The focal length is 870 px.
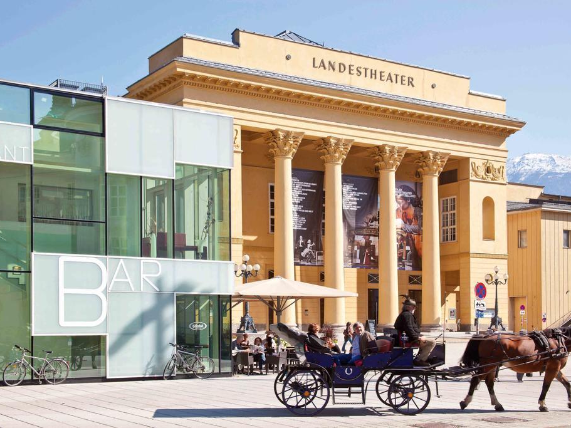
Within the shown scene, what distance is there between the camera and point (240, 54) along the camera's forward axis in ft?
148

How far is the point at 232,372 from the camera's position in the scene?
25.7m

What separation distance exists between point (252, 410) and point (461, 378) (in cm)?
388

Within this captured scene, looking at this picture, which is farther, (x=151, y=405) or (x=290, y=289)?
(x=290, y=289)

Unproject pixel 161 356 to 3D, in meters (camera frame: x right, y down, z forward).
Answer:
(-3.42, 3.92, 24.05)

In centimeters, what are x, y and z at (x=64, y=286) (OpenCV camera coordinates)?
(-574, 188, 2273)

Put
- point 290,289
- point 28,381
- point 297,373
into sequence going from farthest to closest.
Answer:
point 290,289 → point 28,381 → point 297,373

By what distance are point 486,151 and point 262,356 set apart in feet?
103

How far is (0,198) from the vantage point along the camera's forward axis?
2225 cm

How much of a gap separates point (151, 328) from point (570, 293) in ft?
132

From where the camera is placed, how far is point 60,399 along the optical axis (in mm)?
18299

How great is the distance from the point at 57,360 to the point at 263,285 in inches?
269

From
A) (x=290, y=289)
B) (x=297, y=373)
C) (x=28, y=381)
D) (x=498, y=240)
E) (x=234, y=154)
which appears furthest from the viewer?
(x=498, y=240)

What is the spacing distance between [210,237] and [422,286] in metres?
29.1

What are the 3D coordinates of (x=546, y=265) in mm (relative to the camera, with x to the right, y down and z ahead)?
(16889, 3329, 56186)

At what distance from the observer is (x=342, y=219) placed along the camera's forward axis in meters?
47.8

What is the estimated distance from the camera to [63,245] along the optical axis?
23002mm

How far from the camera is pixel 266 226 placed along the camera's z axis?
162 ft

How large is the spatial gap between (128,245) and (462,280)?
33.6 m

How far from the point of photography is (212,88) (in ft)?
143

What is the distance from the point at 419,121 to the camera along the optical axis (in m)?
51.2

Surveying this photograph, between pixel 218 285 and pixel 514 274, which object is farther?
pixel 514 274
